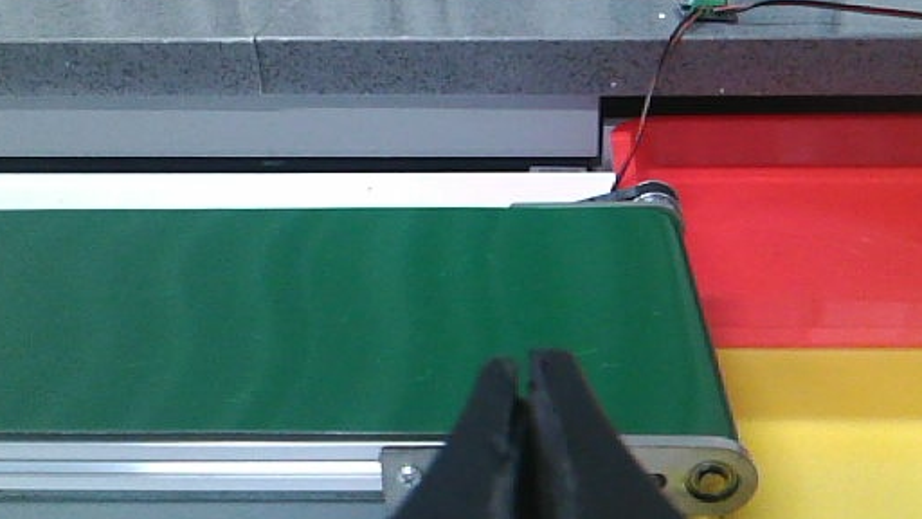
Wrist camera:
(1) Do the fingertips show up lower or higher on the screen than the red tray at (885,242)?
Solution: lower
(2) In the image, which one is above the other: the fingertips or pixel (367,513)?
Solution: the fingertips
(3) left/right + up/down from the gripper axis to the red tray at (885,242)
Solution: 20.1 cm to the right, 13.7 cm down
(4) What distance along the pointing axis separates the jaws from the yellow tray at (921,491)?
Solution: 17.8 cm
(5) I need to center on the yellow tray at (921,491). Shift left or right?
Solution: right
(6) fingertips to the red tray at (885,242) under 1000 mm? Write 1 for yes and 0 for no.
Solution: 1
